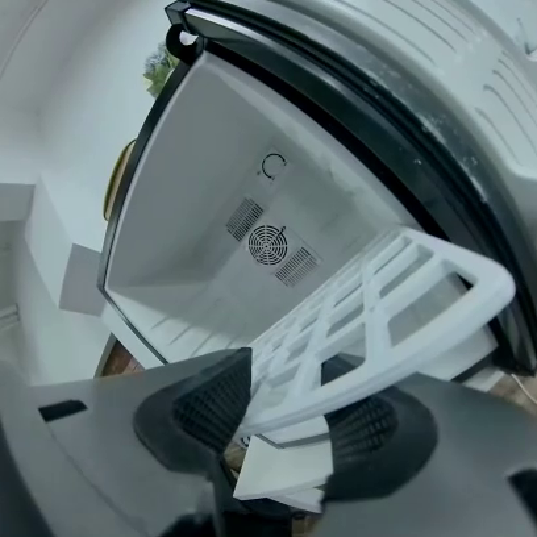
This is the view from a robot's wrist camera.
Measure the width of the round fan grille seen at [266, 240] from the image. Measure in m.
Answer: 0.077
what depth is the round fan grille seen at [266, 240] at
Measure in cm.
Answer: 38.0
